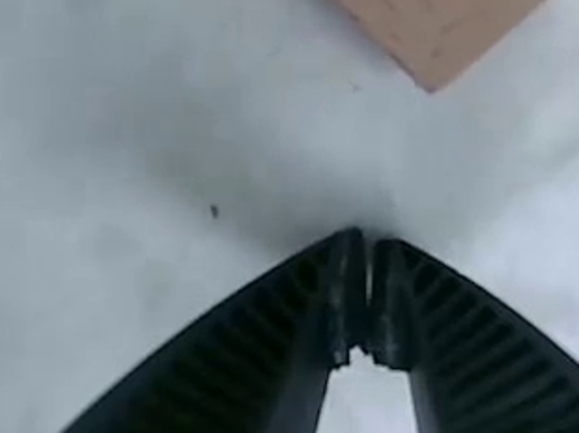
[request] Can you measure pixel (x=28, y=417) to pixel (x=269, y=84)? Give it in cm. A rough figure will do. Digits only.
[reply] 7
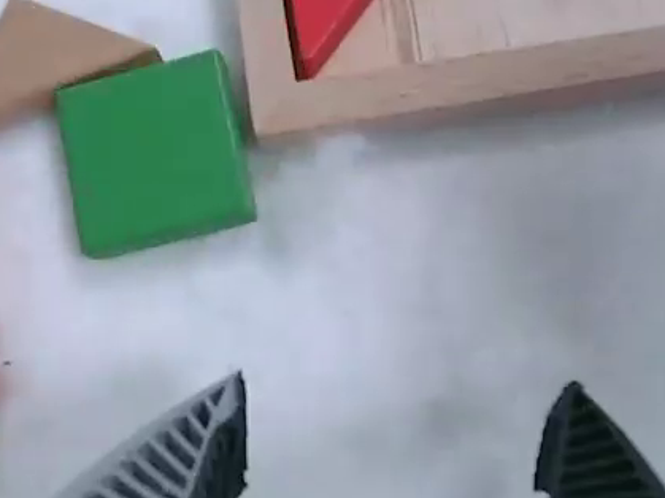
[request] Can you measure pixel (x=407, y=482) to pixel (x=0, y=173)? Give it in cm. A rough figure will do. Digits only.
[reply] 10
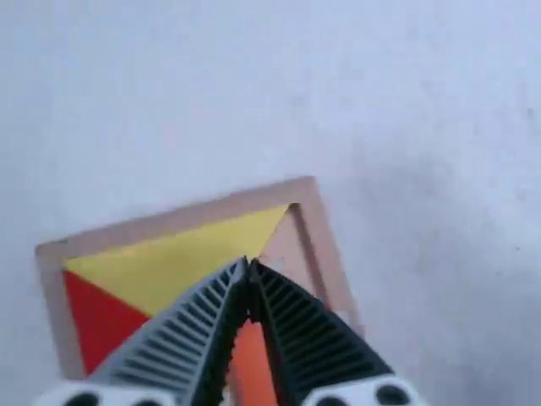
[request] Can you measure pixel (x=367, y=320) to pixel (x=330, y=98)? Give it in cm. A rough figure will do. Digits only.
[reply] 10
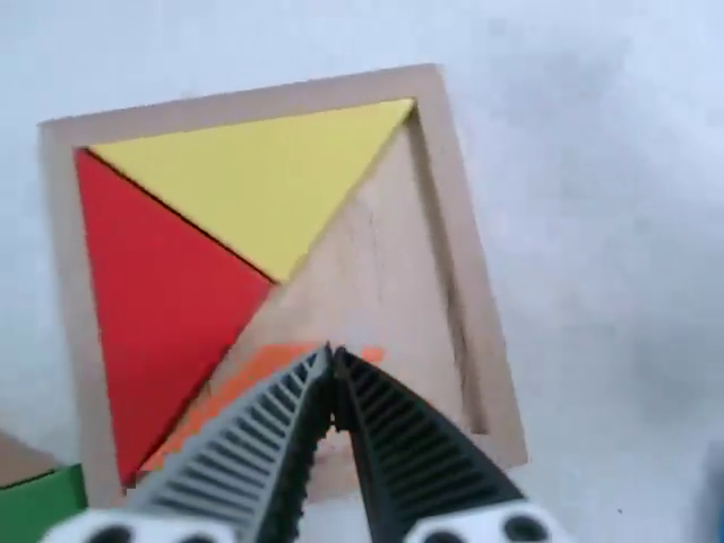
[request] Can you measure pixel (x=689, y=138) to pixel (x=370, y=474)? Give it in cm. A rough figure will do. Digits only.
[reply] 15
